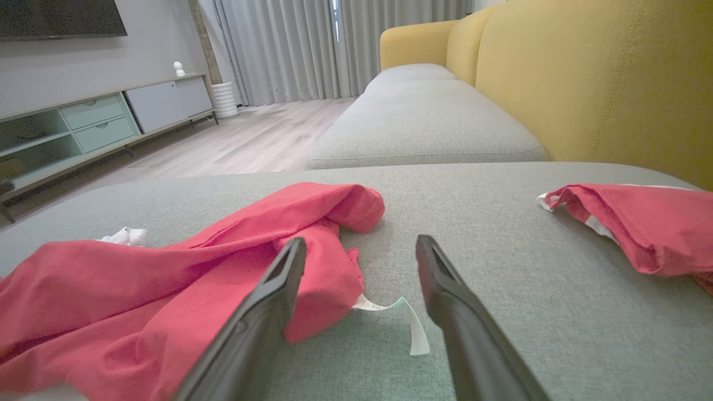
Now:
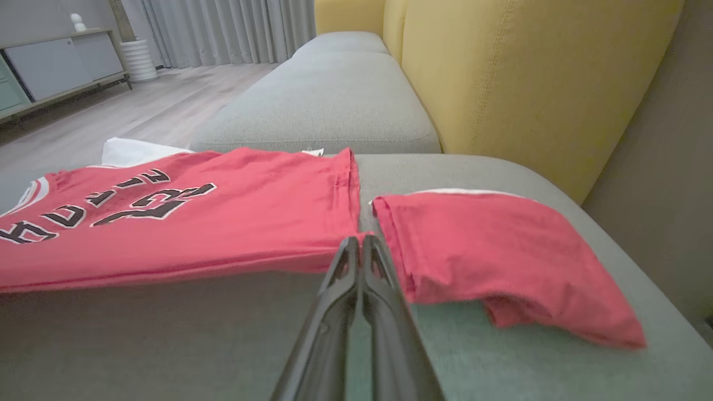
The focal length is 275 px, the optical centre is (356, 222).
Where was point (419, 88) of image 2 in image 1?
[507, 108]
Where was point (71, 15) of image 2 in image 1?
[174, 63]
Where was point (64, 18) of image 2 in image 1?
[168, 65]
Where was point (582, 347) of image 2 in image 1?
out of view
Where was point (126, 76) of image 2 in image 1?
[213, 113]
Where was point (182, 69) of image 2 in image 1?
[258, 106]
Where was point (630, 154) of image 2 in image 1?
out of view
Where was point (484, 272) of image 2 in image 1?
out of view
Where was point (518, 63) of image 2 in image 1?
[647, 72]
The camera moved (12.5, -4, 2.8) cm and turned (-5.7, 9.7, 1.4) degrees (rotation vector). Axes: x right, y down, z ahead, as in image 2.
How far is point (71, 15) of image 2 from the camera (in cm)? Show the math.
Match in image 1: (174, 63)
Lens distortion: too large to triangulate
Depth ≈ 207.8 cm
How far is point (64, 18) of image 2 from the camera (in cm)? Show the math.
Match in image 1: (168, 65)
Lens distortion: too large to triangulate
Depth ≈ 207.1 cm
